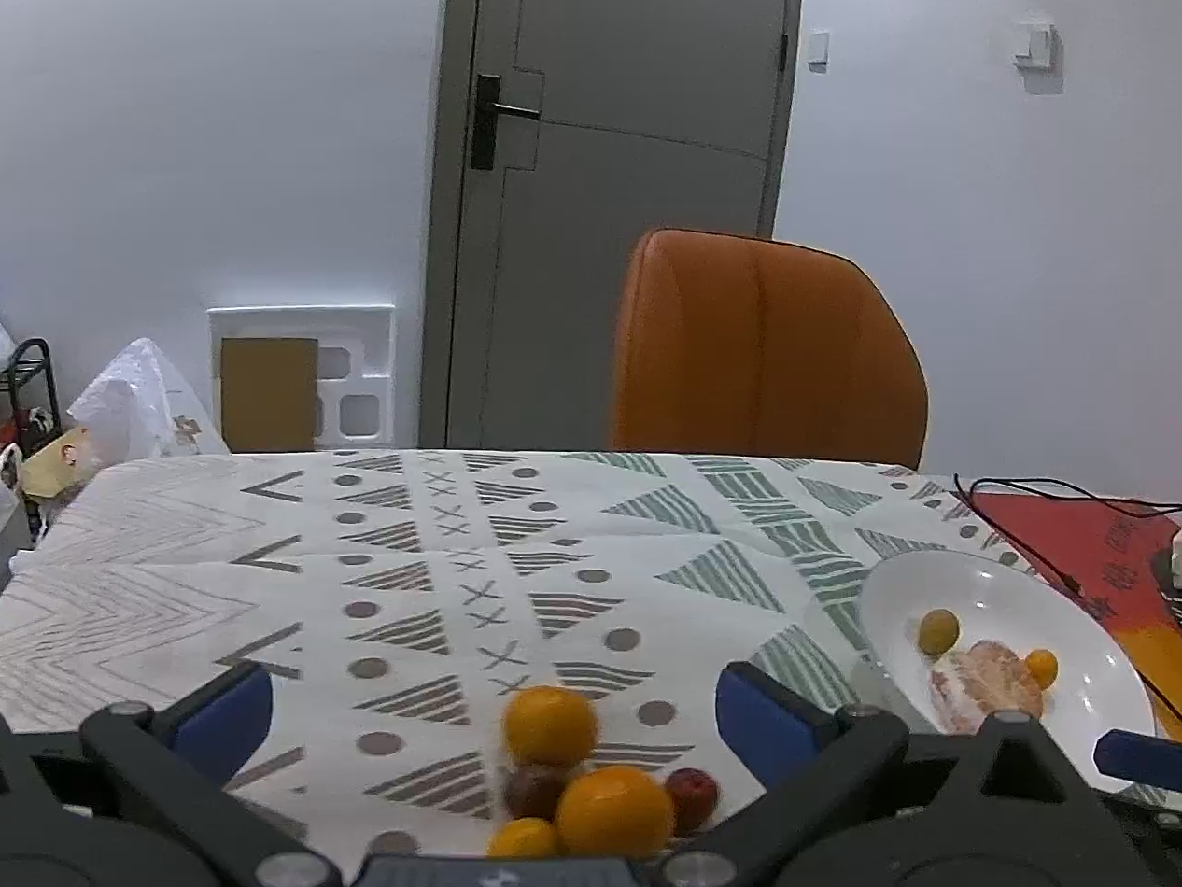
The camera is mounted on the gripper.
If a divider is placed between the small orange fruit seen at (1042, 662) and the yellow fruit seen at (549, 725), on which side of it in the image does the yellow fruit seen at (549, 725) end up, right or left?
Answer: left
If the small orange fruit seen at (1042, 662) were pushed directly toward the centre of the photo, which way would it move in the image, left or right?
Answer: left
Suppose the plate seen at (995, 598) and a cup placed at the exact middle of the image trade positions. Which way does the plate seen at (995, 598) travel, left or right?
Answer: left
